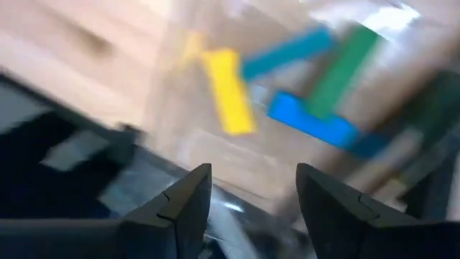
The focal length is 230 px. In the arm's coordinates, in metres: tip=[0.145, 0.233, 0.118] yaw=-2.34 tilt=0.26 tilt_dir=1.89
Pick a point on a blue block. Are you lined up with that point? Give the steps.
Blue block: at (310, 44)
Spot straight below the gripper: (259, 76)
Offset right in the picture: about 0.037 m
Offset up in the picture: about 0.033 m
Picture right, in the arm's axes = (cos(yaw), sin(yaw)) = (cos(-2.34), sin(-2.34)) = (-0.696, -0.718)
Picture up, in the arm's axes = (-sin(yaw), cos(yaw)) = (0.718, -0.696)
Move = offset right * picture right + offset up * picture up = 0.037 * (-0.696, -0.718) + 0.033 * (0.718, -0.696) = (-0.002, -0.050) m
Goal = tip + move = (0.145, 0.233) + (-0.002, -0.050) = (0.143, 0.183) m
Length of the move = sqrt((-0.002)^2 + (-0.050)^2) = 0.050 m
Lined up (within 0.02 m)? 0.050 >= 0.02, so no
